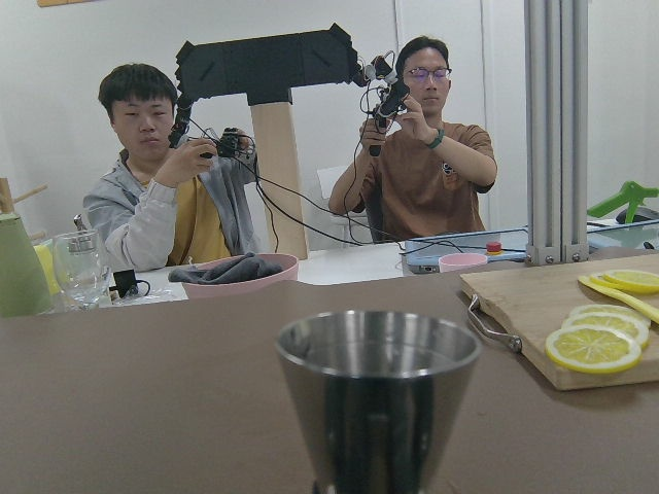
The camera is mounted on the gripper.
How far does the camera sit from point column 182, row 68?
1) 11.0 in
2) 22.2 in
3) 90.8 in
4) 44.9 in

4

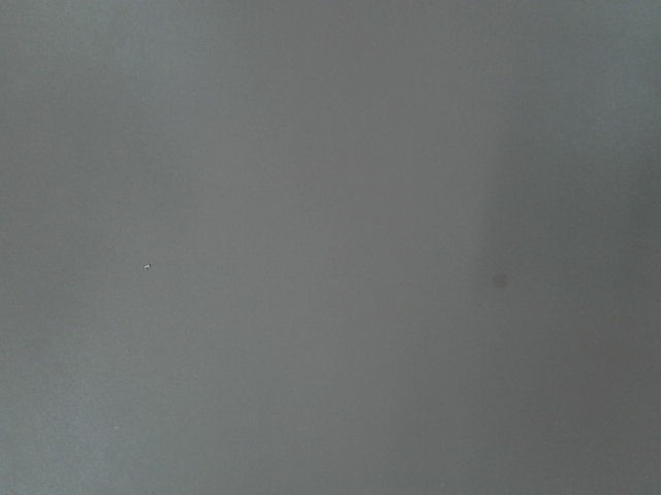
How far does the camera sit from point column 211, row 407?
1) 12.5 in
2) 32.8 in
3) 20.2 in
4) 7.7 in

1

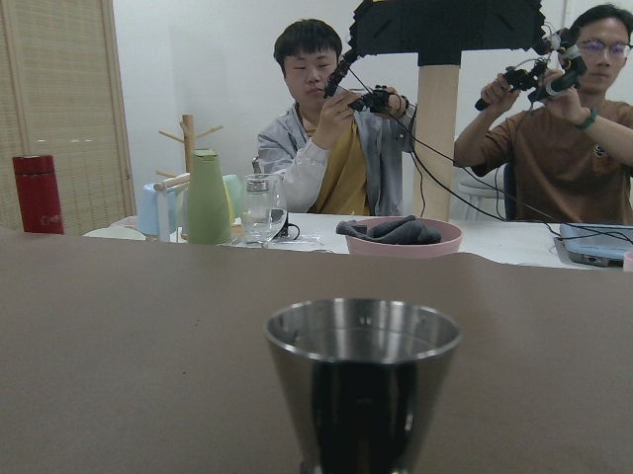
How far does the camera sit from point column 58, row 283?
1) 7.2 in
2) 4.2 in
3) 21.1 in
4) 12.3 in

3

